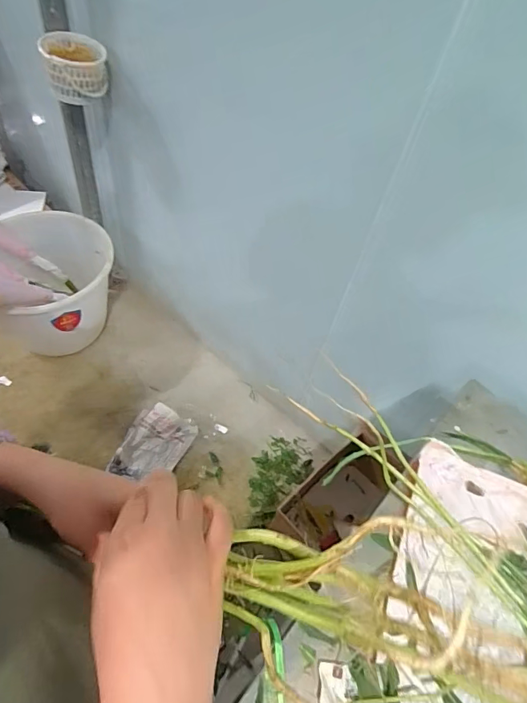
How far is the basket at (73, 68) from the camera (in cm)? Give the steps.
Edges: (72, 31), (72, 105)
Physical size ≈ 20.9 cm
Apparent size = 105 − 31 = 74 px
Focal length ≈ 430 px
Depth = focal length × physical size / apparent size = 430 × 20.9 / 74 = 121.4 cm
